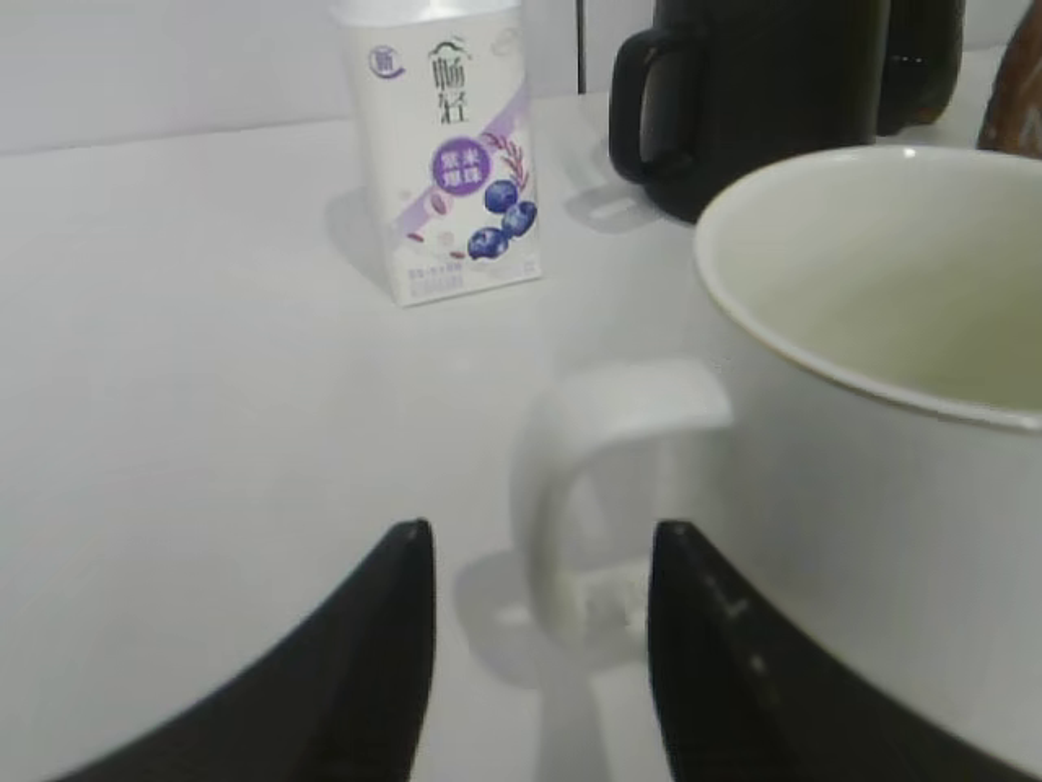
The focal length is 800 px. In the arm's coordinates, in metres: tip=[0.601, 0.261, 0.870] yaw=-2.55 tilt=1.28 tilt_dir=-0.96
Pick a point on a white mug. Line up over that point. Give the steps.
White mug: pixel (880, 409)
Going straight down, the gripper lands at: (543, 742)
Gap right in the image ~ 0.044 m
Gap up in the image ~ 0.001 m
Image right, in the arm's axes = (cos(yaw), sin(yaw)) = (cos(-2.55), sin(-2.55)) = (-0.830, -0.558)
Image up, in the arm's axes = (-sin(yaw), cos(yaw)) = (0.558, -0.830)
Move = gap right * image right + gap up * image up = 0.044 * (-0.830, -0.558) + 0.001 * (0.558, -0.830) = (-0.036, -0.025) m
New position = tip + move = (0.601, 0.261) + (-0.036, -0.025) = (0.565, 0.236) m
Distance to move = sqrt((-0.036)**2 + (-0.025)**2) = 0.044 m
Already lined up (within 0.02 m)? 0.044 >= 0.02, so no
